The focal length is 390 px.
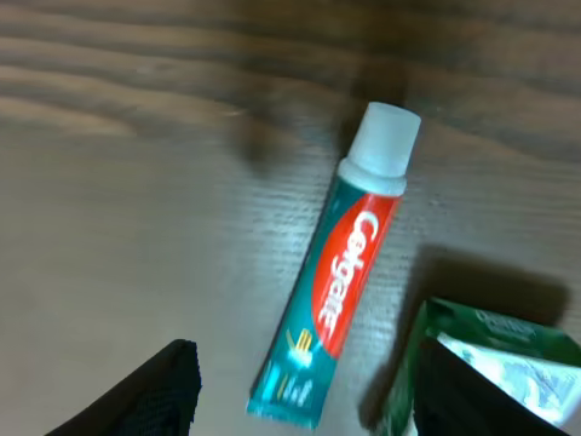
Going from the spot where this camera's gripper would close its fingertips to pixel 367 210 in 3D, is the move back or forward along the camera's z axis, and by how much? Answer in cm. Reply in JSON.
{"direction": "forward", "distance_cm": 2.4}

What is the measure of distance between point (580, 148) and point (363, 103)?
7.0cm

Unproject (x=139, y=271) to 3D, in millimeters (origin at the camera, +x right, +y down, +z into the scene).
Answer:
(-62, 22, 162)

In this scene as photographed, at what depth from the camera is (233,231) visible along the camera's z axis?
0.490 ft

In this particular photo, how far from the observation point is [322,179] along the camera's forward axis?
13.7 centimetres

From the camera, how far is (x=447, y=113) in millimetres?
123

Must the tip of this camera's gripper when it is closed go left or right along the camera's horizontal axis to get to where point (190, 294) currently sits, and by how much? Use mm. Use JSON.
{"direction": "left", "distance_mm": 41}

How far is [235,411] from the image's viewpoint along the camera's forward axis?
7.38 inches

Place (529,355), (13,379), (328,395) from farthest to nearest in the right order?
(13,379), (328,395), (529,355)

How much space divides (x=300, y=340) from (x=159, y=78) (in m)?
0.105

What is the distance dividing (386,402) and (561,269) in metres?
0.089

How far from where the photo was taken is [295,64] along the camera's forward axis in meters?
0.123

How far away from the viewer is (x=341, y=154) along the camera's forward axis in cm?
13.3

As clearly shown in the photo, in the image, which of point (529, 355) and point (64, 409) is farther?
point (64, 409)

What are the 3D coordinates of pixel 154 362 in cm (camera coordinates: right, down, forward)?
(-2.7, 2.9, 7.8)

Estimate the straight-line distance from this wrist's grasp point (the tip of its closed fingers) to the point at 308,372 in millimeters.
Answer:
64

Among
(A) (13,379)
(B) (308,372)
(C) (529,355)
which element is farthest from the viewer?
(A) (13,379)

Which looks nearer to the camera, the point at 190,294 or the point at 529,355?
the point at 529,355

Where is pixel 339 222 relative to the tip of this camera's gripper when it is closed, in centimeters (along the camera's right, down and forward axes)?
(1.5, -3.2, 2.8)

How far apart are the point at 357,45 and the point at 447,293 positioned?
0.095 m

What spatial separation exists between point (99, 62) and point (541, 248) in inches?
6.48

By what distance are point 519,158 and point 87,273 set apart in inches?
6.70

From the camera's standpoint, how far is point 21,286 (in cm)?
17.3

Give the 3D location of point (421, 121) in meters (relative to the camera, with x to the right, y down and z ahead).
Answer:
(0.042, -0.031, 0.125)

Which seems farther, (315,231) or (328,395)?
(328,395)

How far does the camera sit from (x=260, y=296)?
15.9 centimetres

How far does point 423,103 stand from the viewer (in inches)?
4.84
